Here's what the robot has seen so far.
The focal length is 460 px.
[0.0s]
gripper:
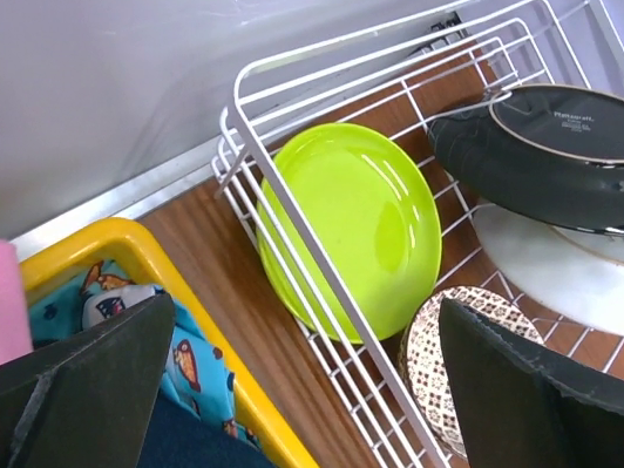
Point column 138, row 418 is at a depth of twelve centimetres.
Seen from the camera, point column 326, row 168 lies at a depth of thirty-three centimetres.
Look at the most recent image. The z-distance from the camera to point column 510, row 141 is thirty-four centimetres.
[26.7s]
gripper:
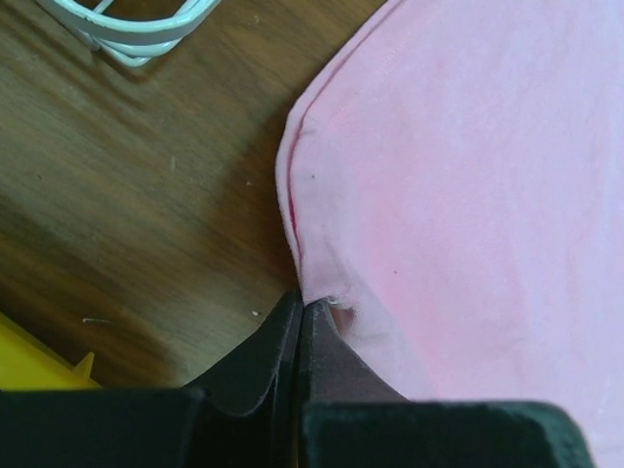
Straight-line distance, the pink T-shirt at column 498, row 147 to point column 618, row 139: eleven centimetres.
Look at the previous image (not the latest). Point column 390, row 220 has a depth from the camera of thirty-five centimetres.
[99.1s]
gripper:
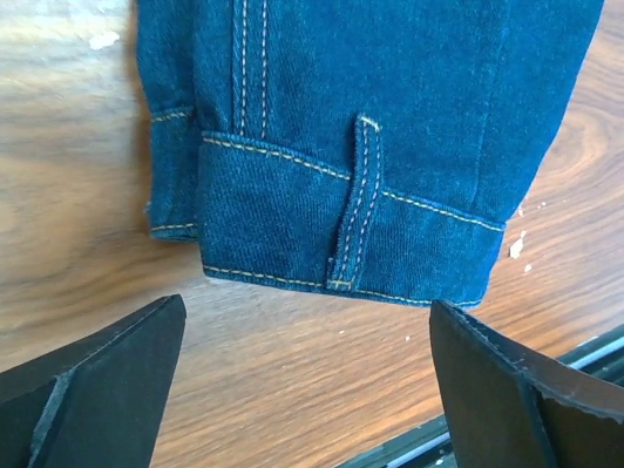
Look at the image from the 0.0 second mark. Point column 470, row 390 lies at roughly eleven centimetres from the camera.
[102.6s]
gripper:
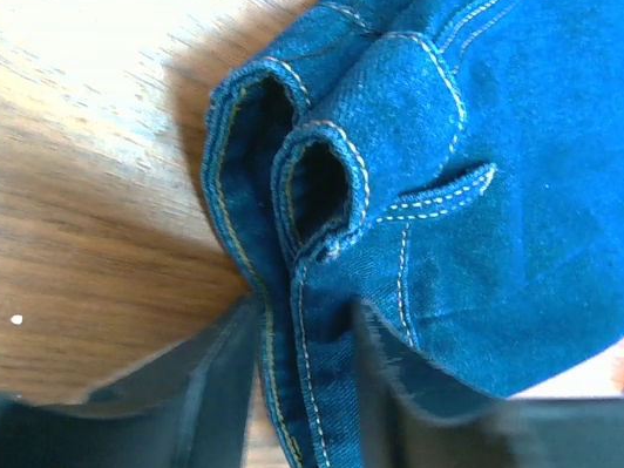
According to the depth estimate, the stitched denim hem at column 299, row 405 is sixteen centimetres from the camera.
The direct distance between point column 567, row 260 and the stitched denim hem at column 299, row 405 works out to thirteen centimetres.
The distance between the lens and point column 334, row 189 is twelve centimetres.
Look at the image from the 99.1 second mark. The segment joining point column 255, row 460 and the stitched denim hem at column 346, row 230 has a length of fifteen centimetres.
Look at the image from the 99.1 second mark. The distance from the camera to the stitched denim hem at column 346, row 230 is fifteen centimetres.
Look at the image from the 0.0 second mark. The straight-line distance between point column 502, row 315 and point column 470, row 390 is twenty-two centimetres.
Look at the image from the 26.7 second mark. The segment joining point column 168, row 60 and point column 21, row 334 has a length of thirteen centimetres.
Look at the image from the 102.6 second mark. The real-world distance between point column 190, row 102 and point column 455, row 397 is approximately ten centimetres.
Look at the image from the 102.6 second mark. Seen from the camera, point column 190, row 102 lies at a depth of twelve centimetres.
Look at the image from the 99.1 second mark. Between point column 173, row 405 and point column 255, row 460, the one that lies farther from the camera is point column 255, row 460.
